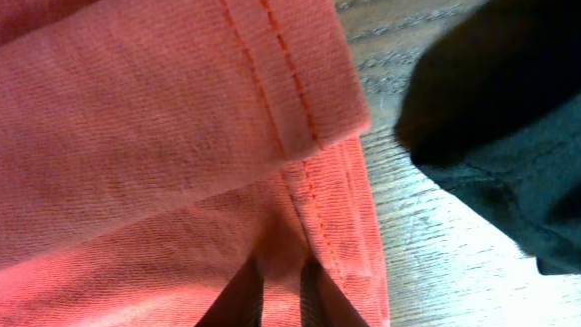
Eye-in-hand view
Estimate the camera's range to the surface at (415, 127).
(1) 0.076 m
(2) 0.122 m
1
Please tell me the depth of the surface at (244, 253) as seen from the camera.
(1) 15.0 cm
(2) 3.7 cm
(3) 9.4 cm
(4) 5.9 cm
3
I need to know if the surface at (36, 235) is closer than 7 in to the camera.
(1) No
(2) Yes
2
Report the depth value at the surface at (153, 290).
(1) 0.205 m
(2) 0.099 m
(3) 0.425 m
2
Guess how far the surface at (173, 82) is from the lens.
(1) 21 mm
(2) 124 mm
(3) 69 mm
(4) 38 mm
3
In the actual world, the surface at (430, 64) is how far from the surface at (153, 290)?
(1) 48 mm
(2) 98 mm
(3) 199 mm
2
